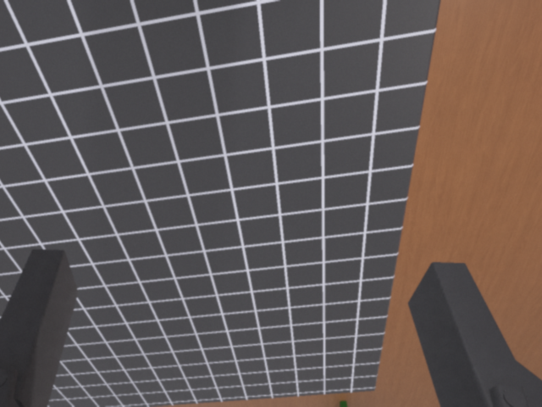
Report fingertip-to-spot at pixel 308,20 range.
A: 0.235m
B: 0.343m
A

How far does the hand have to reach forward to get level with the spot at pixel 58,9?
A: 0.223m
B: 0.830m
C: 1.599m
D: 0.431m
A

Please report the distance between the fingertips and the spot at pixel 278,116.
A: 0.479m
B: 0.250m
B

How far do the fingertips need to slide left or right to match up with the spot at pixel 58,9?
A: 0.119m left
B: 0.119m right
A

